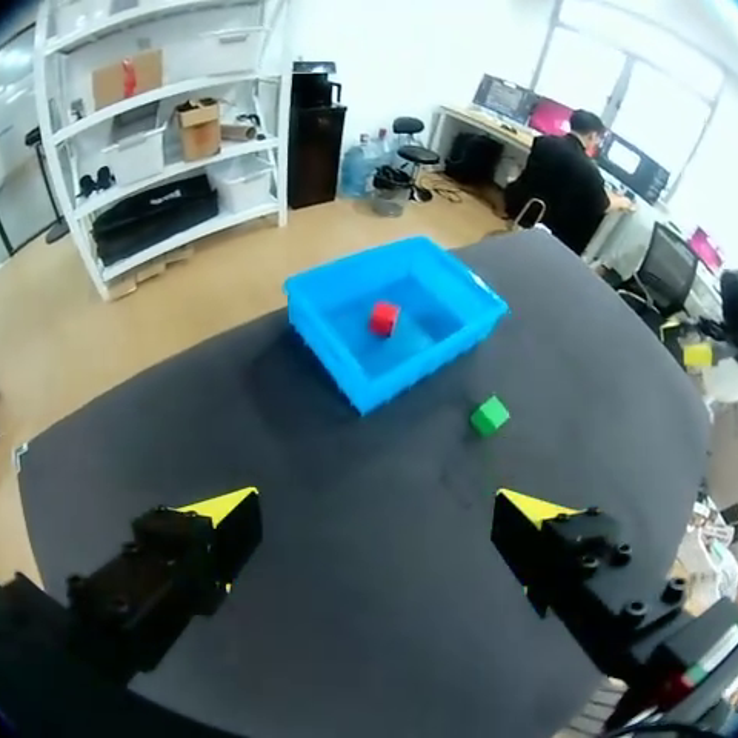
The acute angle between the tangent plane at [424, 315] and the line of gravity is 89 deg.
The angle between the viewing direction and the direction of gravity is 35 deg.
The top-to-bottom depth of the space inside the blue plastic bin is 7 cm.
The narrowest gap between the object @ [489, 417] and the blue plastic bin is 6 cm.
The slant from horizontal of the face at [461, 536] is 0 deg.
